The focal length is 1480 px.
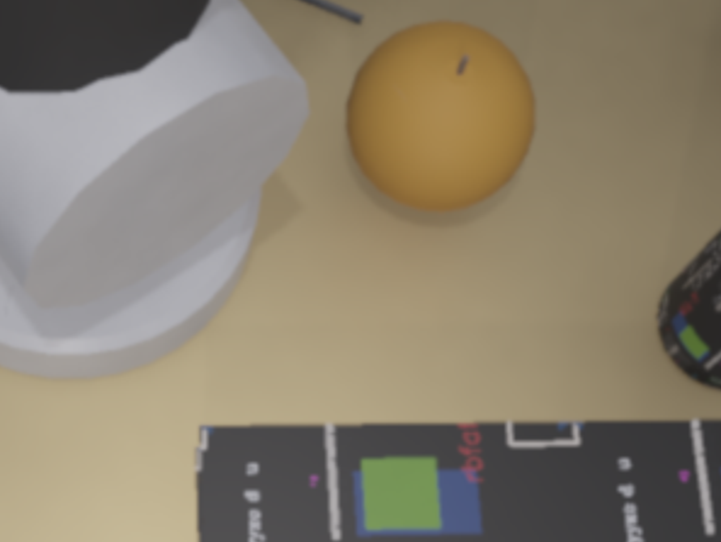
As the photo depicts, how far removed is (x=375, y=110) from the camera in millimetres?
544

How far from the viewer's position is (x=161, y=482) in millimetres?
530

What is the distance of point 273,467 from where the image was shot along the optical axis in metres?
0.510

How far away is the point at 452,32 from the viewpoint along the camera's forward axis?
55.0 centimetres

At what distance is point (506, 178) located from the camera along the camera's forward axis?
55.8 centimetres

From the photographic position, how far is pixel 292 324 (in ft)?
1.845

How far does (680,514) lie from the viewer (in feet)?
1.730
